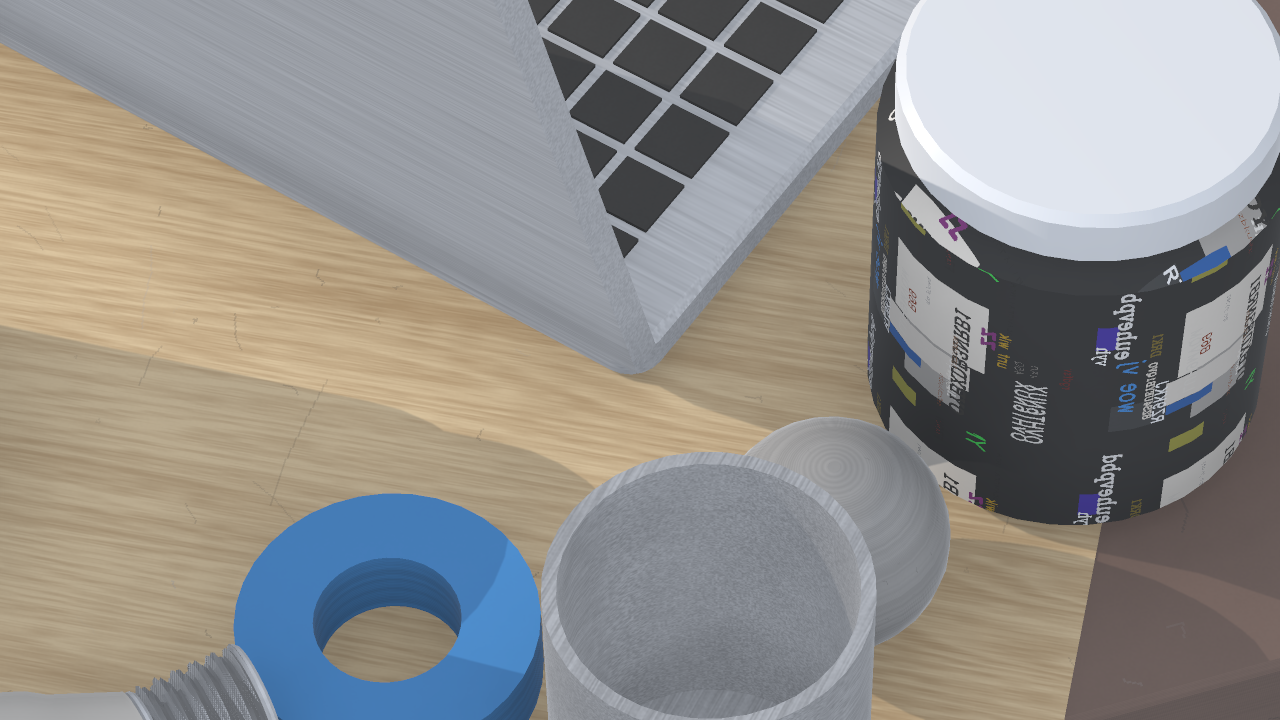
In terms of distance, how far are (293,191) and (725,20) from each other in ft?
0.366

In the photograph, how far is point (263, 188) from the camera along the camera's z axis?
1048 mm

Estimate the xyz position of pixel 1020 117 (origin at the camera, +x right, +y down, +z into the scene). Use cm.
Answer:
(7.9, -5.0, 91.5)

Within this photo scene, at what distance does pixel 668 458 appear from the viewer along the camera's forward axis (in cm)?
89.1

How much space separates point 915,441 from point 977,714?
65mm

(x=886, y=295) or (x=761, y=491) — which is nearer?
(x=761, y=491)

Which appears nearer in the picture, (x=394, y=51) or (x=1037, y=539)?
(x=394, y=51)

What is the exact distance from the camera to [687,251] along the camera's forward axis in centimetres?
102.0

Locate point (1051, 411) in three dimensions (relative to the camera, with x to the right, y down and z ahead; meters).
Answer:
(0.088, 0.011, 0.947)

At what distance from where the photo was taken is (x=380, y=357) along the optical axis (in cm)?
101.8

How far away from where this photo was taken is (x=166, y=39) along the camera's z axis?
993 mm

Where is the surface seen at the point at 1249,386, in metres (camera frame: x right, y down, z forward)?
(0.134, 0.006, 0.976)

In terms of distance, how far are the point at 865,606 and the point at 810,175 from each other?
0.643ft

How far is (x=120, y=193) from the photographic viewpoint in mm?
1048

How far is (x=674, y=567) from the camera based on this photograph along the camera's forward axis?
3.014 ft

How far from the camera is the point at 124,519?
39.06 inches

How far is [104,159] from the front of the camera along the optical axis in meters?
1.054

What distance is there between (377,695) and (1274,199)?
216 mm

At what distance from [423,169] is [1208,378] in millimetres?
175

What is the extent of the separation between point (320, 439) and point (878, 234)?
0.461ft

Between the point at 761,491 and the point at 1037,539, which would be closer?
the point at 761,491
